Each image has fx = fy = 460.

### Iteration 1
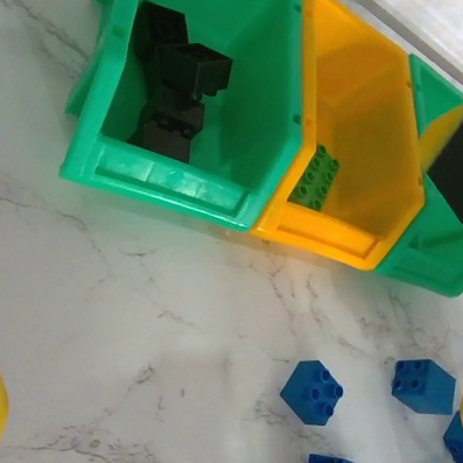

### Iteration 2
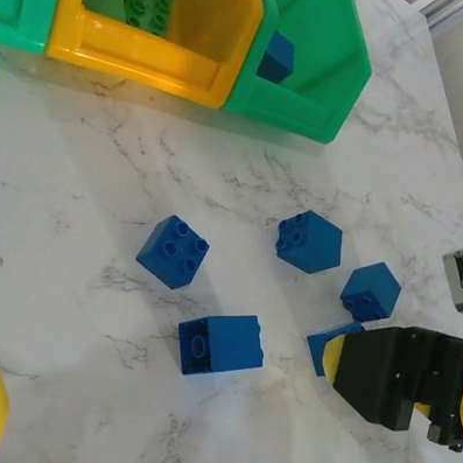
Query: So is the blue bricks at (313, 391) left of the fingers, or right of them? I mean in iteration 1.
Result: Right.
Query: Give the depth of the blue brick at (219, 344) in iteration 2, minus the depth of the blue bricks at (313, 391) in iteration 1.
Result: -47 millimetres.
